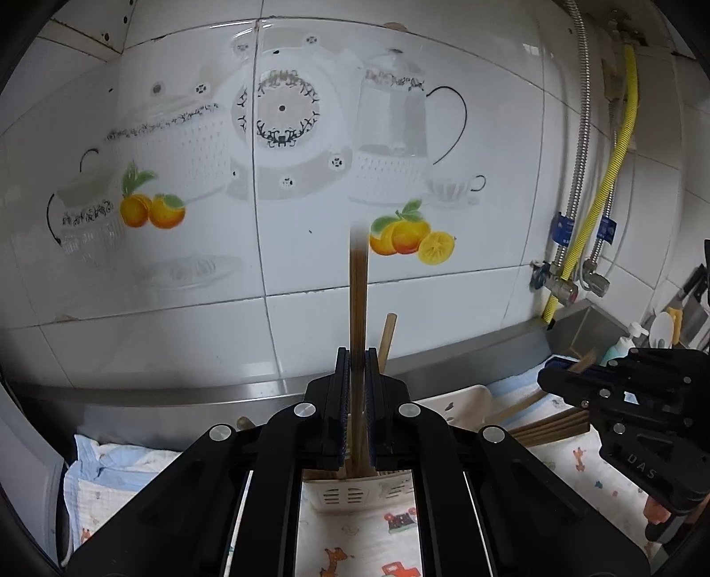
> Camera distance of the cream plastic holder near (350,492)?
Around 0.194 m.
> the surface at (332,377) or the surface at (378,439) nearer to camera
The surface at (378,439).
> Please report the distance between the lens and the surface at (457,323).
Around 0.347 m.
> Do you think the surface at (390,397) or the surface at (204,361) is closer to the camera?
The surface at (390,397).
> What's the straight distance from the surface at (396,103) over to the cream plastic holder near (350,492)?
Around 0.344 m.
